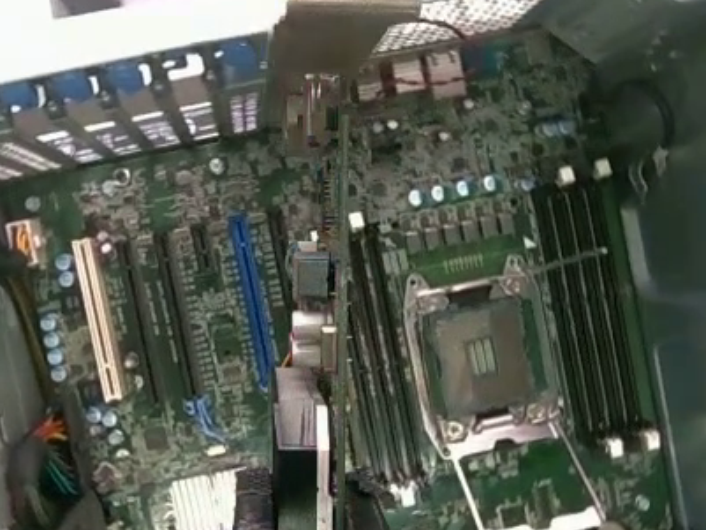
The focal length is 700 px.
- Which sits further from the lens, the spot at <592, 404> or the thin dark gpu at <321, 463>?
- The spot at <592, 404>
- What's the distance from my viewpoint to the spot at <694, 161>? (in mm)
- 330 mm
- How much farther than the spot at <259, 492> is the spot at <502, 356> from the camera? (in mm)
- 254 mm
- distance camera the spot at <514, 289>
(in mm)
- 386 mm
- Length of the straight line joining the spot at <694, 161> and the thin dark gpu at <321, 463>? (in mm)
- 269 mm
- How far back from the lens is the spot at <161, 213>? (in mm)
- 364 mm
- the depth at the spot at <122, 455>? (in mm)
- 359 mm
